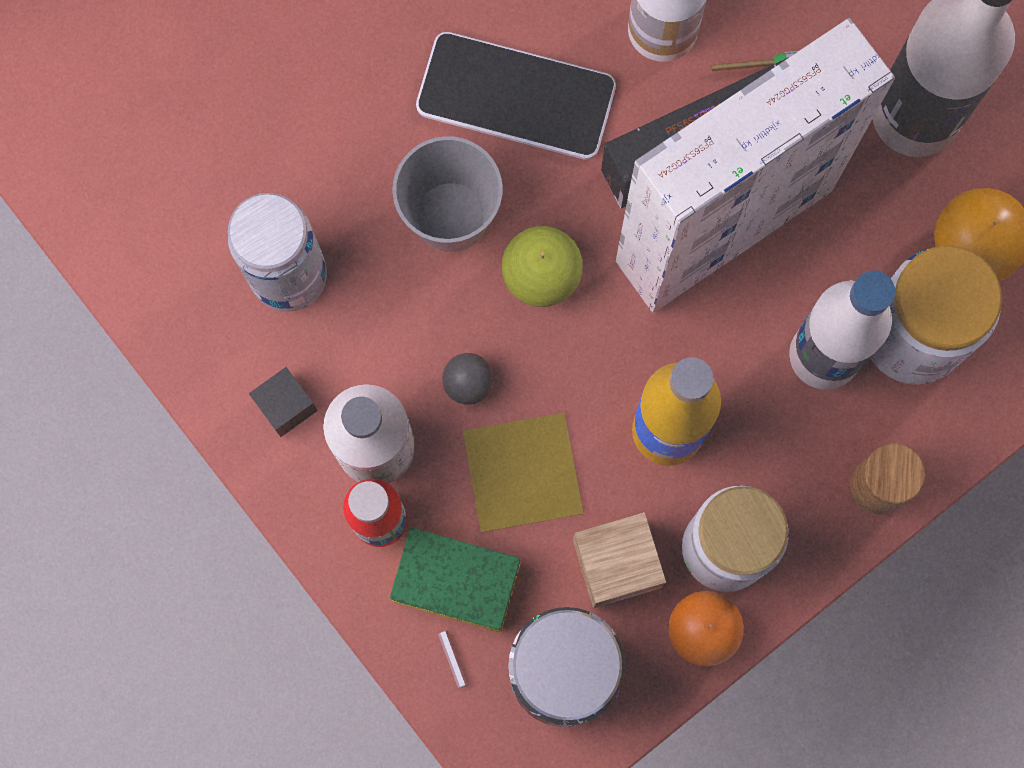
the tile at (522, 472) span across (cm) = 8
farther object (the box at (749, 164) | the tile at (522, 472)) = tile
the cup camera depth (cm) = 166
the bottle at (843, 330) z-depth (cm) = 147
